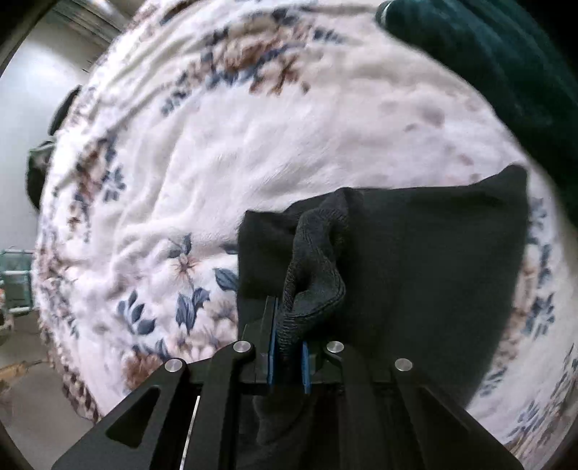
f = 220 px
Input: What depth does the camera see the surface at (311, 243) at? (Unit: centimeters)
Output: 9.9 cm.
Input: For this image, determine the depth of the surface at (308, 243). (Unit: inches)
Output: I'd say 3.9 in.
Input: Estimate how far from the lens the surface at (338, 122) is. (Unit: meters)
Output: Roughly 0.160 m.
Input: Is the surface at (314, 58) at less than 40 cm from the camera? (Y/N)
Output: Y
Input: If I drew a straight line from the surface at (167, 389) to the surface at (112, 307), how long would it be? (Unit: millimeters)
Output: That's roughly 263 mm.
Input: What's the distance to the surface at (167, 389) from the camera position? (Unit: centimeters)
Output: I'd estimate 5.1 cm.
